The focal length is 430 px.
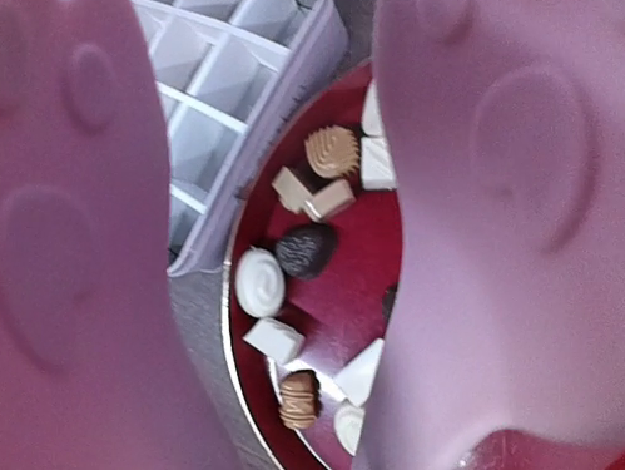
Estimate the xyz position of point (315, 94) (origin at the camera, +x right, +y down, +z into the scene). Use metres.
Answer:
(0.002, -0.081, 0.237)

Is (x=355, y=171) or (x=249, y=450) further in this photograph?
(x=249, y=450)

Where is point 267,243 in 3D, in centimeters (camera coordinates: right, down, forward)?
(-2.6, 0.5, 24.5)

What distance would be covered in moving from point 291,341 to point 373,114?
129 millimetres

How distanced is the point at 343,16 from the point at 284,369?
0.219 meters

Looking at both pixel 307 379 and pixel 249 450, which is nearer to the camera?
pixel 307 379

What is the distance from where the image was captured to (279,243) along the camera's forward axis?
230 millimetres

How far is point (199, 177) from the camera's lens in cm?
23.0

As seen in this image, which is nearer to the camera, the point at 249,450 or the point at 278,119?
the point at 278,119

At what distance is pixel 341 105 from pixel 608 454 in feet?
0.855

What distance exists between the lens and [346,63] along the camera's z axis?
242 millimetres

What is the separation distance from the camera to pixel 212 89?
0.217 meters

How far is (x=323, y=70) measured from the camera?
9.00 inches

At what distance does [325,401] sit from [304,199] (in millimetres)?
117

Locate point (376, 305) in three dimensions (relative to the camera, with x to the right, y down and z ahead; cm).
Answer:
(3.5, 3.9, 23.1)

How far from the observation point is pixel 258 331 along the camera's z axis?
0.738ft

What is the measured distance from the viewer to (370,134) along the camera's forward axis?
0.222 metres

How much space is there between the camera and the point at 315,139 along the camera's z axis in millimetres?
226

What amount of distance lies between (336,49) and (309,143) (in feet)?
0.191

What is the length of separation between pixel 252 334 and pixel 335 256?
63mm

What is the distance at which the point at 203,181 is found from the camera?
0.231 meters
